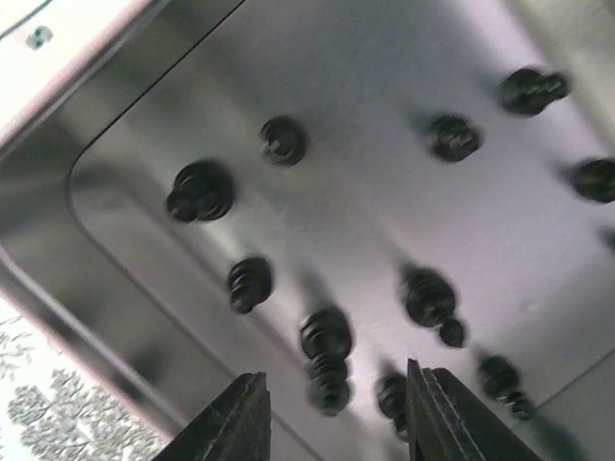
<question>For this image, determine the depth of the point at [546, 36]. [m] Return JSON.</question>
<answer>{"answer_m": 0.145}</answer>
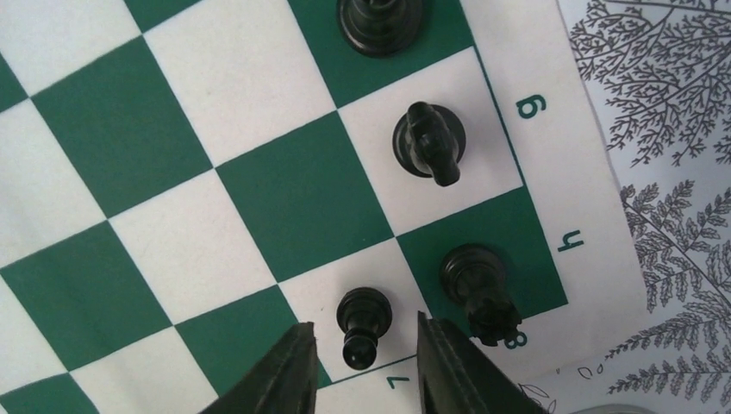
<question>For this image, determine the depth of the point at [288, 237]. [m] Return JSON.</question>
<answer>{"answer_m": 0.104}</answer>
